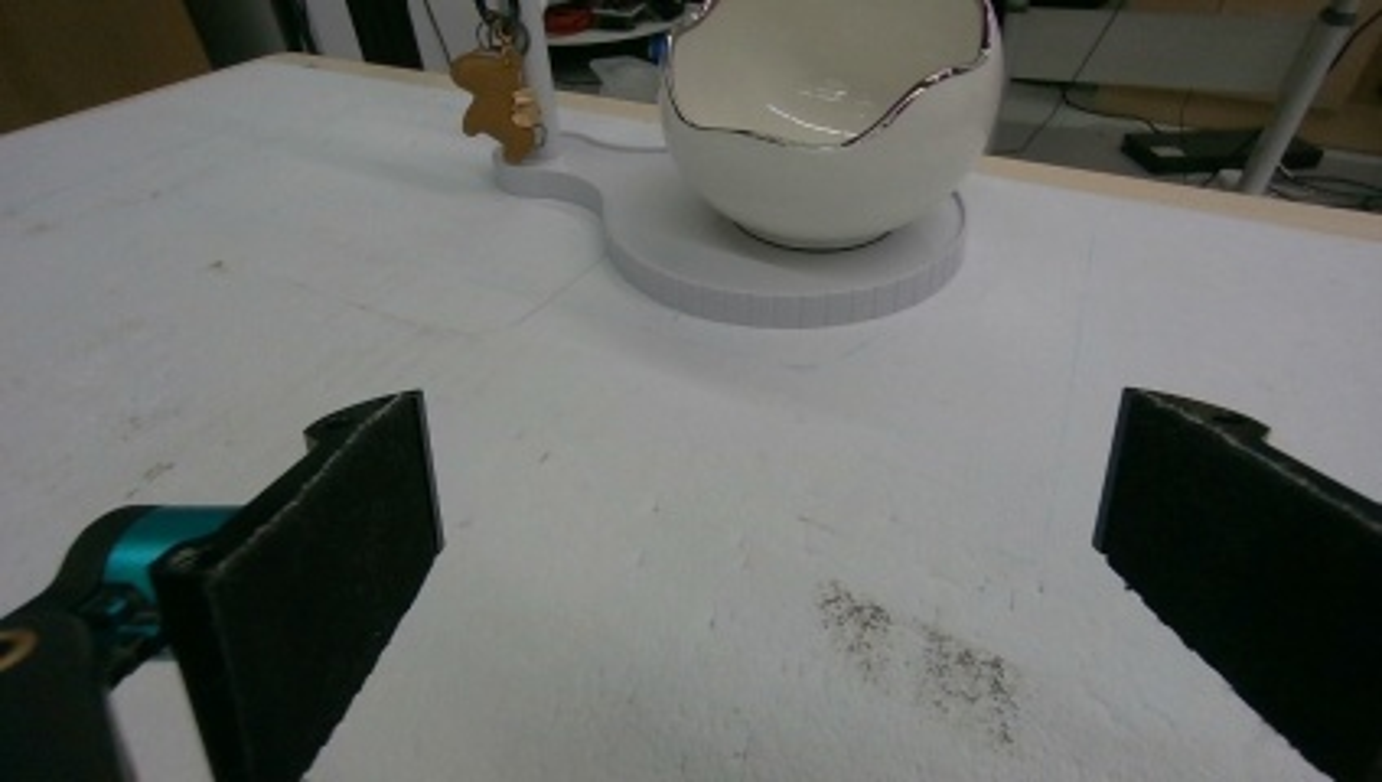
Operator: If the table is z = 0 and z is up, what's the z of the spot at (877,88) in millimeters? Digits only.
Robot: 60
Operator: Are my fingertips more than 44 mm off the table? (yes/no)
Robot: Yes
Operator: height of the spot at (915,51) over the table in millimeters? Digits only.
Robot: 79
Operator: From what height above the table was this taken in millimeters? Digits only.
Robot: 164
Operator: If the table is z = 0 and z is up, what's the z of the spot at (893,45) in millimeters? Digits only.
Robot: 80
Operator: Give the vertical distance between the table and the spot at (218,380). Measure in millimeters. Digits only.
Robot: 0
